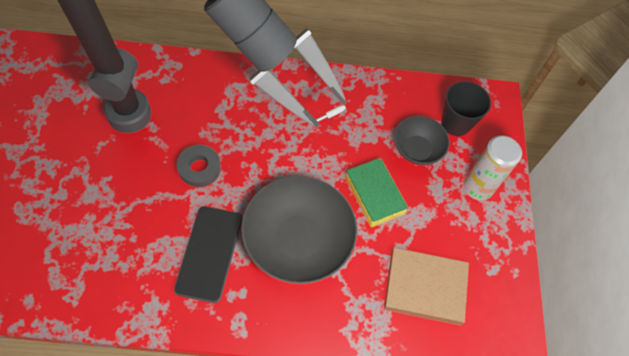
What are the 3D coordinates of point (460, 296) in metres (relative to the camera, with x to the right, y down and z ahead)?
(0.226, 0.183, 0.903)

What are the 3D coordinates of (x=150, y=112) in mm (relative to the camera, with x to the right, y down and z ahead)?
(-287, -115, 1022)

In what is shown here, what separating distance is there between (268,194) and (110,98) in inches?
11.64

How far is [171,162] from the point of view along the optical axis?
99.8cm

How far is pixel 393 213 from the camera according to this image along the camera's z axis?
0.956 metres

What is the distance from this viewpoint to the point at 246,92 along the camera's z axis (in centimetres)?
107.4

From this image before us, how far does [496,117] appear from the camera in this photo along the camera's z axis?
108.7 cm

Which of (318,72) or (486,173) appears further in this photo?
(486,173)

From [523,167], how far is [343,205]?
0.344 metres

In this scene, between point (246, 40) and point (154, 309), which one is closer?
point (246, 40)

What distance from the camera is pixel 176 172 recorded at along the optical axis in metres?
0.990

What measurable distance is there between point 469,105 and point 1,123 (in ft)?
2.698

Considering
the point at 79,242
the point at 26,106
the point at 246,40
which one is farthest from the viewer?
the point at 26,106

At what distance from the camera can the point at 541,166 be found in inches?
55.13

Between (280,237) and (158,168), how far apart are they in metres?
0.241

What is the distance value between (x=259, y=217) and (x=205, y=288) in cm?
13.9

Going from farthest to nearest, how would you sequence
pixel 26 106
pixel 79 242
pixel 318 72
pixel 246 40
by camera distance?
1. pixel 26 106
2. pixel 79 242
3. pixel 318 72
4. pixel 246 40

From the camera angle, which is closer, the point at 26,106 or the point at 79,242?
the point at 79,242

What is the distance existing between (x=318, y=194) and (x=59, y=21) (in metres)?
1.706

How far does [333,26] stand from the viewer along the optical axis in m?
2.300

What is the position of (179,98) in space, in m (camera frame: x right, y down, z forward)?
(-0.245, -0.144, 1.058)

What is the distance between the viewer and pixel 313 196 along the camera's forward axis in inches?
38.09

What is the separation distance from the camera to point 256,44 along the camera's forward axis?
2.586 feet
